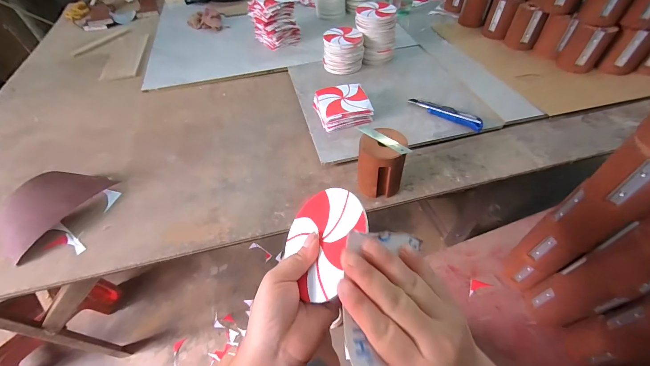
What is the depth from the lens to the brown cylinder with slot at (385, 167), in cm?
49.9
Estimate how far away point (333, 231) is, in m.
0.26
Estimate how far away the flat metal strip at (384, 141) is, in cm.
47.2
